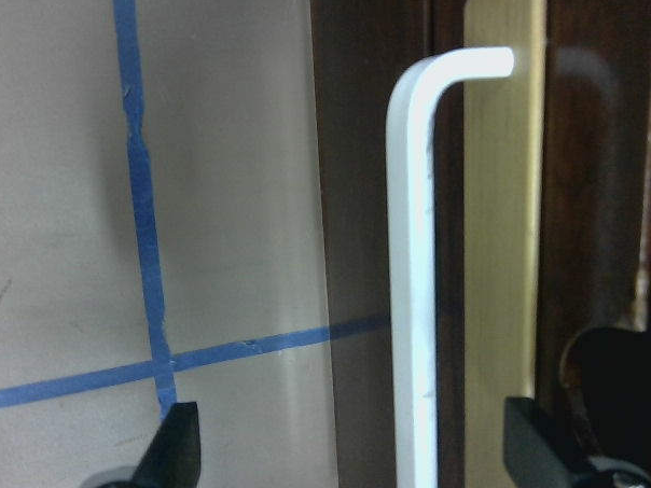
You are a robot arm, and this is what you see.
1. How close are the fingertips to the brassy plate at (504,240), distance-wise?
approximately 7.3 centimeters
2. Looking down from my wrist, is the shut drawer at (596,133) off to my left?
nope
